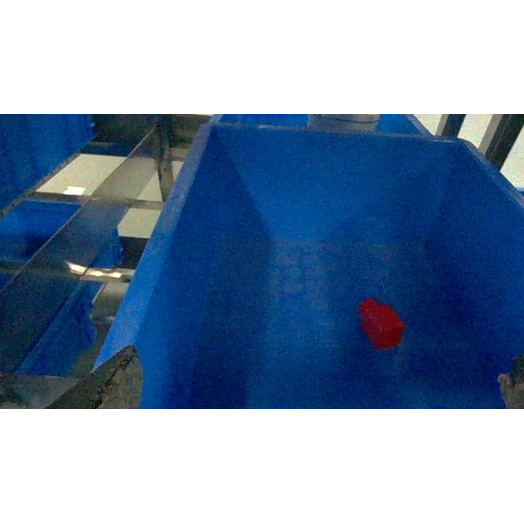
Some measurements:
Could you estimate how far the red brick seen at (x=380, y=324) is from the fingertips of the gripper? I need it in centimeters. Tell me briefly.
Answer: approx 39.8 centimeters
